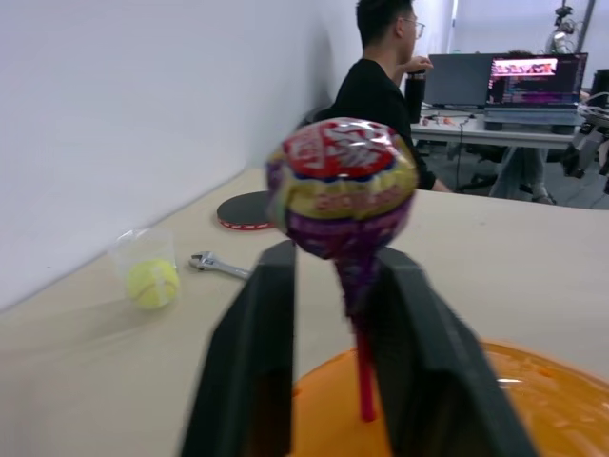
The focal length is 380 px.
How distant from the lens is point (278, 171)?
0.081 m

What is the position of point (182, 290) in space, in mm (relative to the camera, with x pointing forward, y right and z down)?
(454, -148, 74)

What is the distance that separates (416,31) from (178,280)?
101.9cm

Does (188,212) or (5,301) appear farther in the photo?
(188,212)

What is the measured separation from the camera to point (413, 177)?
0.080m

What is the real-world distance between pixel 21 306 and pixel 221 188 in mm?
408

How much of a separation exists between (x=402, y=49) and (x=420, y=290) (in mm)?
1181

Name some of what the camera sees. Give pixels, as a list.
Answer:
- person (381,86)

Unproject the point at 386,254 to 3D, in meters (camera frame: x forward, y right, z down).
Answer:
(0.083, 0.018, 0.005)

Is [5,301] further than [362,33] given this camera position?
No

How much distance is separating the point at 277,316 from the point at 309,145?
1.43 inches

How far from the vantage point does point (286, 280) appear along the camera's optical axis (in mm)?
75

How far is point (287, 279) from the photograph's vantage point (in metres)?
0.076

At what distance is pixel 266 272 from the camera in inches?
3.05

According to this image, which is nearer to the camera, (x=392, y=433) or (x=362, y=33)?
(x=392, y=433)

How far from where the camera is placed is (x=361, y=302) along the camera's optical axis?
0.084m

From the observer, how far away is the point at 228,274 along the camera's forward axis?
0.486 meters

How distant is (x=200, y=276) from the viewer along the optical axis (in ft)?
1.589
